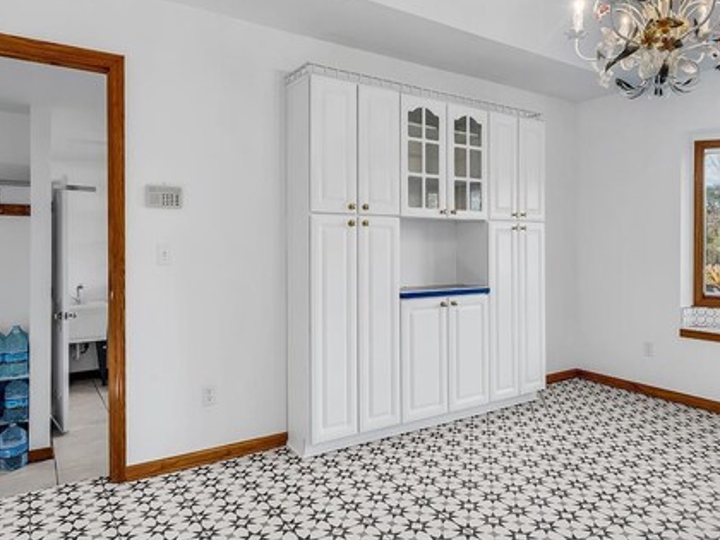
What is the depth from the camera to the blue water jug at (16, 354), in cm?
325.0
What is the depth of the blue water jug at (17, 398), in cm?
323.5
